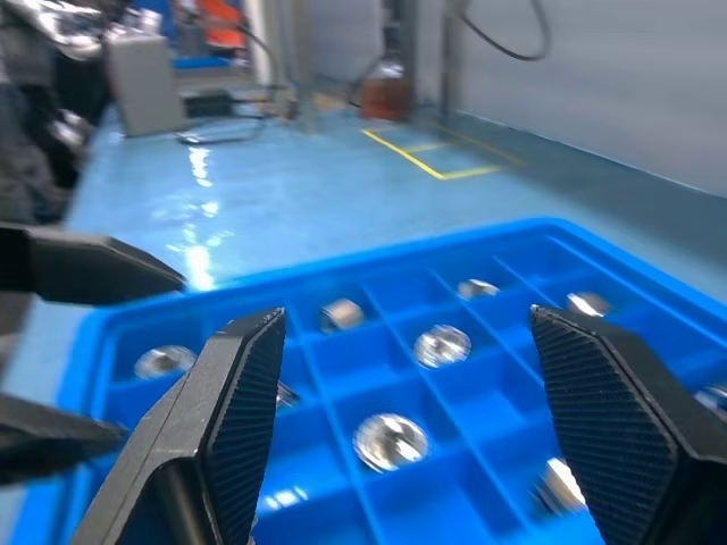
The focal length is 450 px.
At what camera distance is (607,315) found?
0.261 metres

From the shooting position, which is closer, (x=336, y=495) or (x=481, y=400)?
(x=336, y=495)

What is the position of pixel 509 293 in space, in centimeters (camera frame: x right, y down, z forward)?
(9.3, 1.3, 26.9)

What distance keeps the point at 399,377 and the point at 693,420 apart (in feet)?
0.538

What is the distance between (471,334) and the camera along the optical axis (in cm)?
25.9

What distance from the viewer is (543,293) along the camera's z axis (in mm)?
276

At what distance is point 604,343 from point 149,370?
228 mm

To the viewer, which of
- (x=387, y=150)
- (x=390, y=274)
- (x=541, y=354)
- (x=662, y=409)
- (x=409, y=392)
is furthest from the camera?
(x=387, y=150)

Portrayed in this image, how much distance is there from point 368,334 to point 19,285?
0.161 metres

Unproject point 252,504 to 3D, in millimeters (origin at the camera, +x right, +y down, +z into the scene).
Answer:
(-18, 40, 76)

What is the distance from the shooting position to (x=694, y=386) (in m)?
0.207

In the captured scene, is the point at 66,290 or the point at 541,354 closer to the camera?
the point at 541,354

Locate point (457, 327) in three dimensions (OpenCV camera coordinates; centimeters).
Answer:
(6.0, 3.3, 26.6)

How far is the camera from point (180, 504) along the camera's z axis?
2.39 inches

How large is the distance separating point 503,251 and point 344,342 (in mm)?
135

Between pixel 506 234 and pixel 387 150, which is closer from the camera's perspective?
pixel 506 234

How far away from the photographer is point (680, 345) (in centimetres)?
22.5

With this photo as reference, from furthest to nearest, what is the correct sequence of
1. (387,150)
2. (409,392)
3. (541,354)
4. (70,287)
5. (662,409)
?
(387,150), (409,392), (70,287), (541,354), (662,409)

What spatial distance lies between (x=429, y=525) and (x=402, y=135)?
696mm

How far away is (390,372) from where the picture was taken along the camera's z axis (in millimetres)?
259

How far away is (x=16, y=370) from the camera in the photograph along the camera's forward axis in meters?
0.286

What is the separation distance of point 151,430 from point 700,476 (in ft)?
0.245

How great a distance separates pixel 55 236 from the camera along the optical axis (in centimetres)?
16.3
